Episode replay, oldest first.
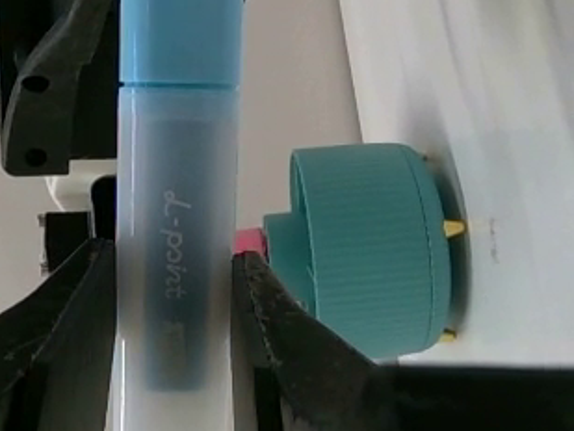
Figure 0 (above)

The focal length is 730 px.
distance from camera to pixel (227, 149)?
About 14.1 cm.

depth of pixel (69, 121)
The camera is 21.3 cm from pixel (69, 121).

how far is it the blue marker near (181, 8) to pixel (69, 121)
About 9.4 cm apart.

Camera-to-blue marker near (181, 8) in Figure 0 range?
About 13.2 cm.

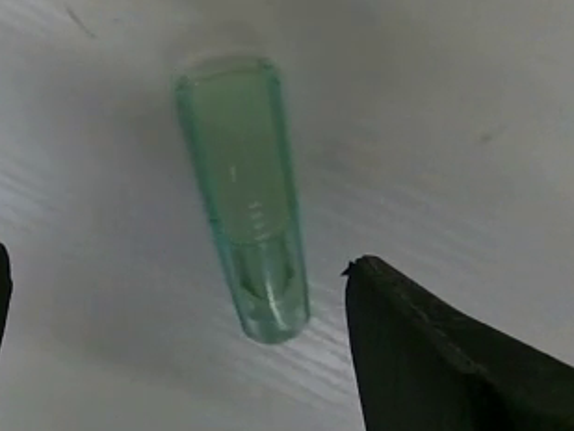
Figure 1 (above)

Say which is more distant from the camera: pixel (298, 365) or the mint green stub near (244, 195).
I'd go with pixel (298, 365).

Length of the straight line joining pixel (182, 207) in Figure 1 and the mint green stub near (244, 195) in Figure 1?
It comes to 2.0 cm.

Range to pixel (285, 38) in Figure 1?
Somewhere near 19.2 cm.

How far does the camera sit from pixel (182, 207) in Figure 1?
It's roughly 20.6 cm from the lens.

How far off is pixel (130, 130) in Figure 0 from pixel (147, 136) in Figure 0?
approx 0.4 cm

